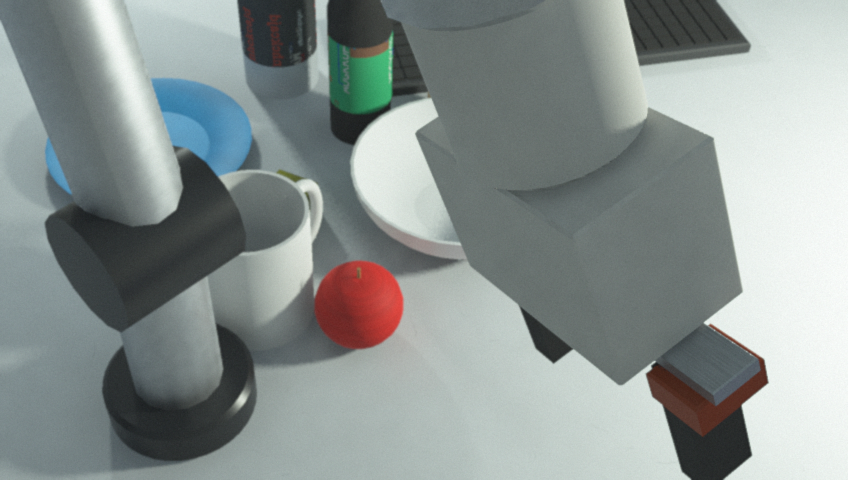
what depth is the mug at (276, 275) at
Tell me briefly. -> The mug at (276, 275) sits about 30.0 in away.
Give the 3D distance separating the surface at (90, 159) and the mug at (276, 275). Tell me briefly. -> Roughly 8.4 in in a straight line.
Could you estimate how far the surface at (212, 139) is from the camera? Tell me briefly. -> Depth: 38.7 in.
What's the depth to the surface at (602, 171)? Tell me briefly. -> Its depth is about 11.0 in.
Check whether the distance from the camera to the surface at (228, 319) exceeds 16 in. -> Yes
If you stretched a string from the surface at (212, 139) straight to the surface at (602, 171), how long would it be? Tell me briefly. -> Around 29.6 in, point to point.
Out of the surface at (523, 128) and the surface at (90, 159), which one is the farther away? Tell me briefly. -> That's the surface at (90, 159).
